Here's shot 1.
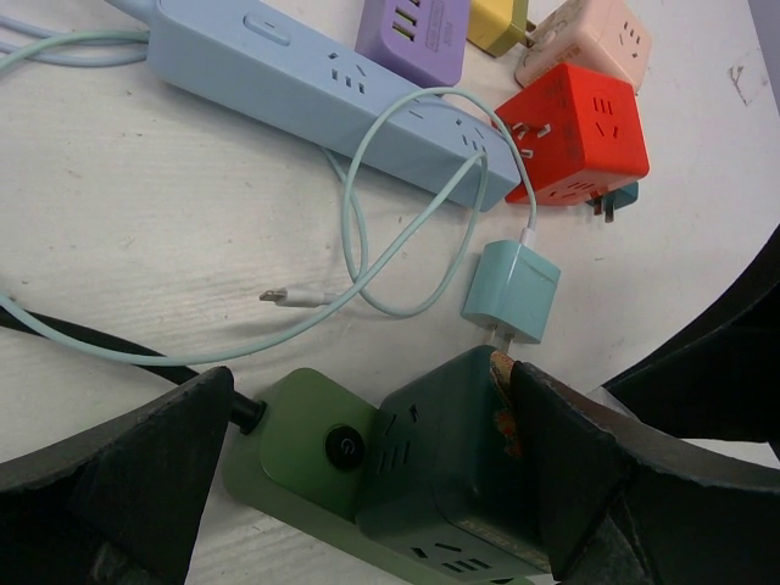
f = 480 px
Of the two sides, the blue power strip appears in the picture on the left.
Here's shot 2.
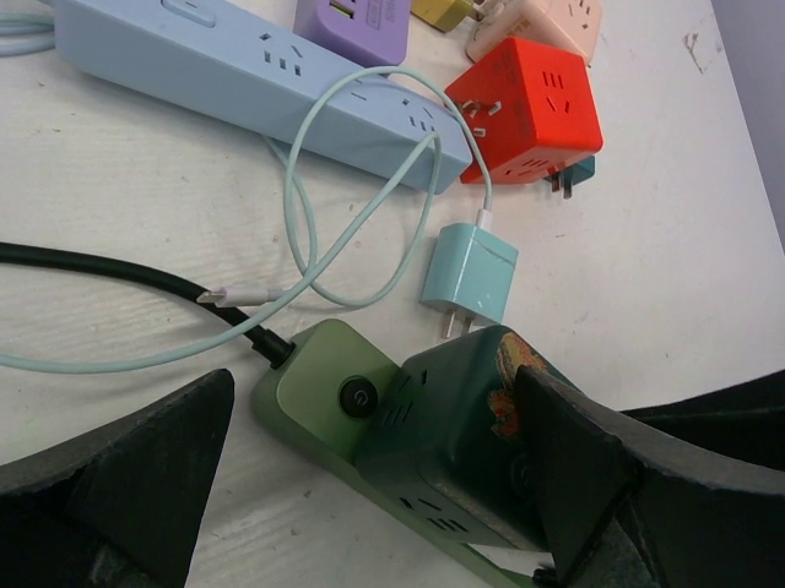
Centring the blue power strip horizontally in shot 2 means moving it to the right.
